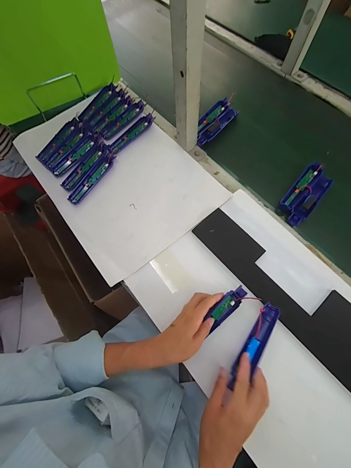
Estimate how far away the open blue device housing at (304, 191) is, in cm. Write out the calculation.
Edge pixels: (322, 164), (282, 215)
Physical size ≈ 16.2 cm
Size in the image = sqrt((322 - 282)^2 + (215 - 164)^2) = 65 px
Focal length ≈ 210 px
Distance from the camera = focal length * physical size / size in the image = 210 * 16.2 / 65 = 52.3 cm
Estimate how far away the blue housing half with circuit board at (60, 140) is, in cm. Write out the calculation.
Edge pixels: (77, 118), (39, 161)
Physical size ≈ 16.1 cm
Size in the image = sqrt((77 - 39)^2 + (161 - 118)^2) = 57 px
Distance from the camera = focal length * physical size / size in the image = 210 * 16.1 / 57 = 59.3 cm
